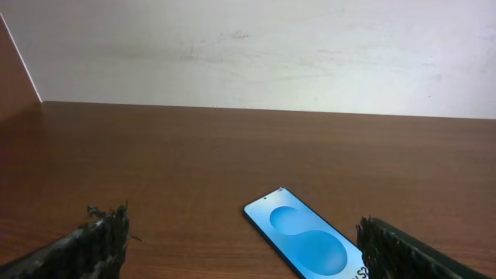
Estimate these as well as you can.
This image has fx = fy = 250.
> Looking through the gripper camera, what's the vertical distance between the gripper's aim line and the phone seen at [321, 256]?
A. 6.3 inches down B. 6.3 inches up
A
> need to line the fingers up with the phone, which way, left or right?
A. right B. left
A
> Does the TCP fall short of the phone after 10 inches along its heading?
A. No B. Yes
A
